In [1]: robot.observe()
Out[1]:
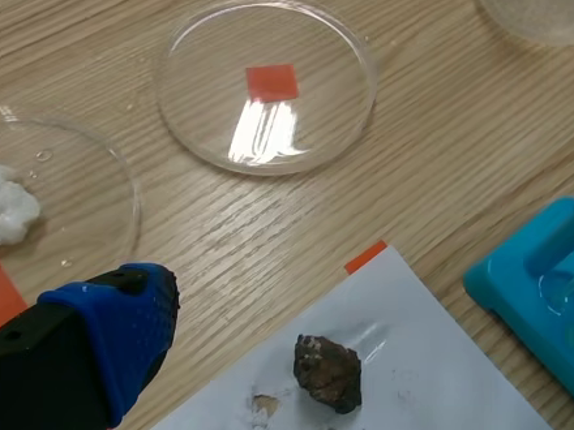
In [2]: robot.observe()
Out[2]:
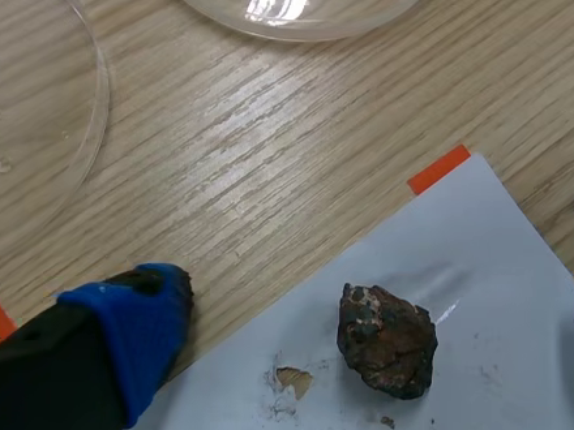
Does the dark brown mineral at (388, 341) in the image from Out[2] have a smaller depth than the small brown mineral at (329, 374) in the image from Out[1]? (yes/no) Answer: Yes.
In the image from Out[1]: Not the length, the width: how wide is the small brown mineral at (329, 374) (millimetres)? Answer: 21mm.
